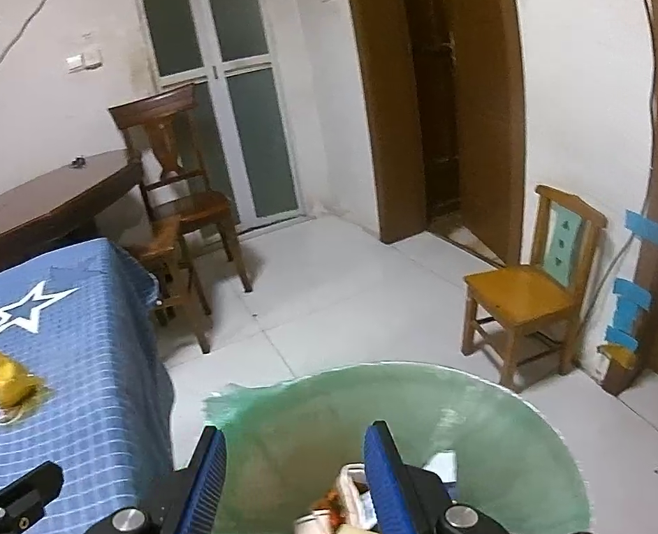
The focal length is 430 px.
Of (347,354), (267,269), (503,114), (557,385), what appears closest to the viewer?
(557,385)

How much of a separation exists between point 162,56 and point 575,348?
220.7 centimetres

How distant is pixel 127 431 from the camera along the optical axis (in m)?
0.264

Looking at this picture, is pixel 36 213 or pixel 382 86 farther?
pixel 382 86

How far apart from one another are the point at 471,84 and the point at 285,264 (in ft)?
3.965

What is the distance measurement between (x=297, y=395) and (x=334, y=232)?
2044 millimetres

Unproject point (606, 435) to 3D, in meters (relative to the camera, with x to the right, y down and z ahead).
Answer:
(0.754, 0.411, 0.904)

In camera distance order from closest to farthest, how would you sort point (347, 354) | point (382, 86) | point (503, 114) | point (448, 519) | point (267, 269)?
point (448, 519) → point (347, 354) → point (503, 114) → point (382, 86) → point (267, 269)

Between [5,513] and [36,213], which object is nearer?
[5,513]

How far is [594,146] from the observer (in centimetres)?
91.9

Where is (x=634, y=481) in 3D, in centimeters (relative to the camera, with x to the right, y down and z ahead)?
(77.8, 48.4, 76.4)

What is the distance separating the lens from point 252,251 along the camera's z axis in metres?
2.221

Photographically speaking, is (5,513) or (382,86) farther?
(382,86)

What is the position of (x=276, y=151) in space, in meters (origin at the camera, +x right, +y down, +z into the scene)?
(-0.286, -0.662, 2.379)

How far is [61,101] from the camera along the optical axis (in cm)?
170.2

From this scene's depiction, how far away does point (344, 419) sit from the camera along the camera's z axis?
297 millimetres

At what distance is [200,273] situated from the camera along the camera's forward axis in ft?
6.781

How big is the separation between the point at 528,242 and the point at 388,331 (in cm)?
56.8

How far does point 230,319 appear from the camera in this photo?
1.671 meters

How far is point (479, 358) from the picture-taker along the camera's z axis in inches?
50.33

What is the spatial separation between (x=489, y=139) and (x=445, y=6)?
2.191ft

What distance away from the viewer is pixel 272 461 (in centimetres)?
28.0

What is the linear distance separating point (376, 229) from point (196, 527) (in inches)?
82.64
